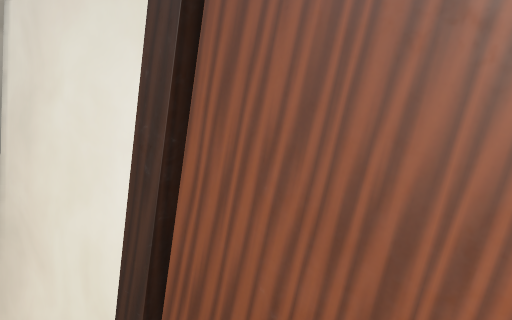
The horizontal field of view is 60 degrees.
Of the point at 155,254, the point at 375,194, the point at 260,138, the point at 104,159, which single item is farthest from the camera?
the point at 104,159

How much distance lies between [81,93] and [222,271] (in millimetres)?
768

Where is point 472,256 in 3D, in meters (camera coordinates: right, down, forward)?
(0.272, 0.121, 0.561)

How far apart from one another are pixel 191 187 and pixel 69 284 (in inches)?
33.33

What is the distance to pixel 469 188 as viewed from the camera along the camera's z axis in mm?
556

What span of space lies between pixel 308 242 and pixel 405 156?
21.4 centimetres

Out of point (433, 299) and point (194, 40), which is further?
point (194, 40)

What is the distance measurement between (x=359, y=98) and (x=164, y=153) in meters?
0.433

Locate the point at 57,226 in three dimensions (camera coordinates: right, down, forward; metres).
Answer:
(-0.663, 0.222, 1.492)

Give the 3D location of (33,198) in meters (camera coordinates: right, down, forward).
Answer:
(-0.790, 0.137, 1.588)

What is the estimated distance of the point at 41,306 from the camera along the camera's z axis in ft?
5.344

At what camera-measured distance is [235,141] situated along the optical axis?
798mm

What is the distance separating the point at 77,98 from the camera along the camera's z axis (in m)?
1.335

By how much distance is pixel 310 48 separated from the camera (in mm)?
682

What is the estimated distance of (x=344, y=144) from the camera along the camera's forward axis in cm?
66.1

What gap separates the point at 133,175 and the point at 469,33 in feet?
2.308

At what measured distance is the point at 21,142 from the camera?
5.273 ft

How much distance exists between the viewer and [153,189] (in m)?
0.930

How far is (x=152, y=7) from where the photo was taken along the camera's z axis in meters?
0.878

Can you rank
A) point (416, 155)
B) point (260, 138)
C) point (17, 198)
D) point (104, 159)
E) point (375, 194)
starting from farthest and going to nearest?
point (17, 198) → point (104, 159) → point (260, 138) → point (375, 194) → point (416, 155)

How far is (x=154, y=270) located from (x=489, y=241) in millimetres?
686

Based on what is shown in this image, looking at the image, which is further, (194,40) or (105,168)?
(105,168)

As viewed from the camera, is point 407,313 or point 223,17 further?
point 223,17
